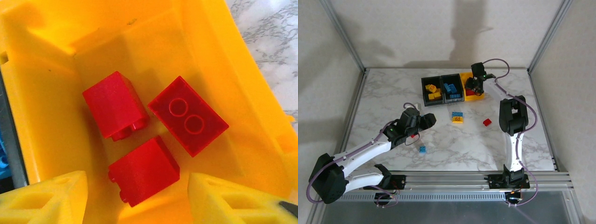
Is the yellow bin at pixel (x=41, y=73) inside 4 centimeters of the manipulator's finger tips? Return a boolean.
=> False
